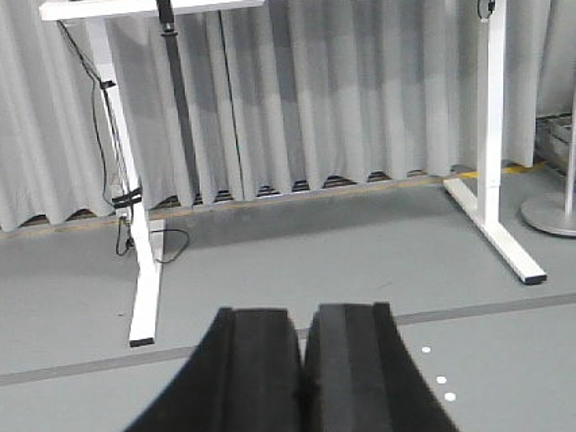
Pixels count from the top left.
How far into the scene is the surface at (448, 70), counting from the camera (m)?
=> Somewhere near 2.287 meters.
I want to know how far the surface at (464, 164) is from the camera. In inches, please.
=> 97.7 inches.
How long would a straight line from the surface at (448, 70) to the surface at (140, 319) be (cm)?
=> About 131.6 centimeters apart.
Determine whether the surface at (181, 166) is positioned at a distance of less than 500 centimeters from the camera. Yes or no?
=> Yes
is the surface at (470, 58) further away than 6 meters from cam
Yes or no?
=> No
